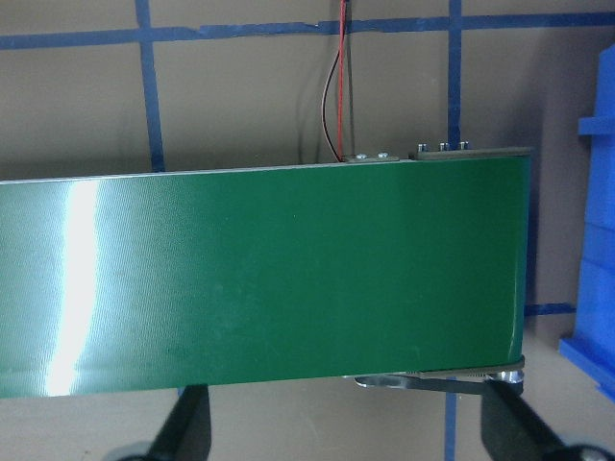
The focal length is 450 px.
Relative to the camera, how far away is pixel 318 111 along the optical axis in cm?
35.2

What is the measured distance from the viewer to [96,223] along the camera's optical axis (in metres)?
0.292

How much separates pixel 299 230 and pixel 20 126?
23.6 cm

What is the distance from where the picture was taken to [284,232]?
0.978ft

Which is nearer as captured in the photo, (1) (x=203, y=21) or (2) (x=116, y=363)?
(2) (x=116, y=363)

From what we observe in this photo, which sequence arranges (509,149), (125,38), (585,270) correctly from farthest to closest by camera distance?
1. (585,270)
2. (125,38)
3. (509,149)

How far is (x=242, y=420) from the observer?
401 millimetres

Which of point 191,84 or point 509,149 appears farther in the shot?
point 191,84

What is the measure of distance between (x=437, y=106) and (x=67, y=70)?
0.941 ft

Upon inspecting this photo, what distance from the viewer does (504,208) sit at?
0.301m

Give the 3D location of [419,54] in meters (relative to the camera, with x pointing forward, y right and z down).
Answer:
(0.347, 0.085, -0.137)

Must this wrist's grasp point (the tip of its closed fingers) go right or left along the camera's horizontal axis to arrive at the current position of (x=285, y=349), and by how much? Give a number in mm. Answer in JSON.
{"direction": "left", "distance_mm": 28}

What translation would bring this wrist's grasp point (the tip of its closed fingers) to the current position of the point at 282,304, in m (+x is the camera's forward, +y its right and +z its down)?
(0.147, -0.030, -0.006)

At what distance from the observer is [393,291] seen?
12.16 inches

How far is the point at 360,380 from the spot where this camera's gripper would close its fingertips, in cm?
20.6

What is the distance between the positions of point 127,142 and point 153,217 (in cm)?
9.2

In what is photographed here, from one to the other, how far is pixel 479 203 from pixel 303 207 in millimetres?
118

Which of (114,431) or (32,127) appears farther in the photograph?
(114,431)

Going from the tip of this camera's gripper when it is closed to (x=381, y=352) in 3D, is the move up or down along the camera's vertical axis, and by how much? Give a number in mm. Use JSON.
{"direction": "down", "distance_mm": 29}

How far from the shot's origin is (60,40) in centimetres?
33.4

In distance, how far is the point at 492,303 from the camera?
1.029 feet

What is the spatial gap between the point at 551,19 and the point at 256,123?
0.801 feet

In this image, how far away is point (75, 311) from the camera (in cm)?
30.2

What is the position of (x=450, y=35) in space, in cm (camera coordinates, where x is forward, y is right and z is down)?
(34.6, 10.9, -15.1)

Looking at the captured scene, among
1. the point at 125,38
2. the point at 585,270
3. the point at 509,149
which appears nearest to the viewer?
the point at 509,149

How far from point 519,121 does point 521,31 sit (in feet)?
0.226

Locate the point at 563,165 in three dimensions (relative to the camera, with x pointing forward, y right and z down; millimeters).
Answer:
(369, 210, -54)
